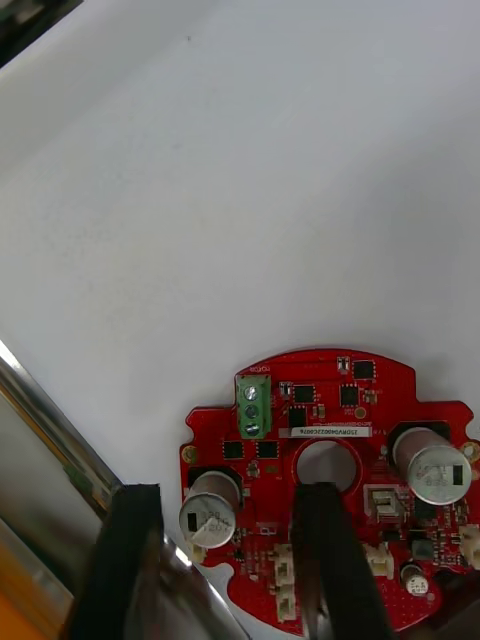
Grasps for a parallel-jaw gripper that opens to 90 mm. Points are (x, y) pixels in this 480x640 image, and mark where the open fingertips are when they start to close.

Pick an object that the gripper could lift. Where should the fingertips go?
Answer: [[147, 489], [273, 509]]

